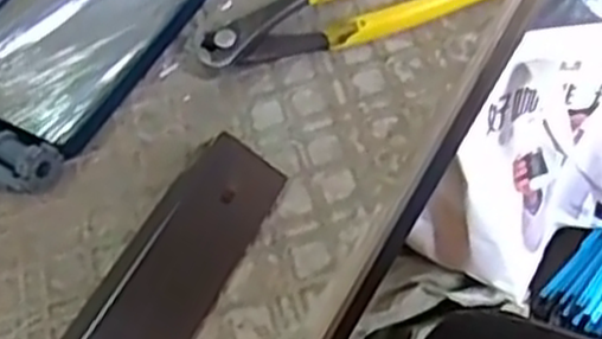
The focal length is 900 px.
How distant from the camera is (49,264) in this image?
15.55 inches

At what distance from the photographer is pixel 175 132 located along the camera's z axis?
423 mm

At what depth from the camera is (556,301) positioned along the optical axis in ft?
3.10

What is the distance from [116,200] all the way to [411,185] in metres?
0.13

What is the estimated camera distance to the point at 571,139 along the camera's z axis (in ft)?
2.74

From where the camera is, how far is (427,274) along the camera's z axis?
0.96 metres

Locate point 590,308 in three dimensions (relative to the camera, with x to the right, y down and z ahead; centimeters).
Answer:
(29.9, 14.3, 93.0)

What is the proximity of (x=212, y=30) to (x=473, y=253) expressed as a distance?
1.668 ft

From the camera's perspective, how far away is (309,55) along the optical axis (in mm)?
433

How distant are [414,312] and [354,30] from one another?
58.7cm

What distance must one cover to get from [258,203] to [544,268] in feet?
2.22

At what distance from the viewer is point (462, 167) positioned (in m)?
0.81

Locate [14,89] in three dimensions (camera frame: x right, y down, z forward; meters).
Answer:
(-0.145, -0.041, 0.459)

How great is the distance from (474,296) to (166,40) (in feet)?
1.88

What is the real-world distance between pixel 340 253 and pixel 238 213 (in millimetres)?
46

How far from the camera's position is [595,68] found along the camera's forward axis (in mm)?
770

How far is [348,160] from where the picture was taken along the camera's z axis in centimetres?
39.7

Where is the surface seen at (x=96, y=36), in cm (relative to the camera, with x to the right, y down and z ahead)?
(-10.7, -7.1, 47.4)
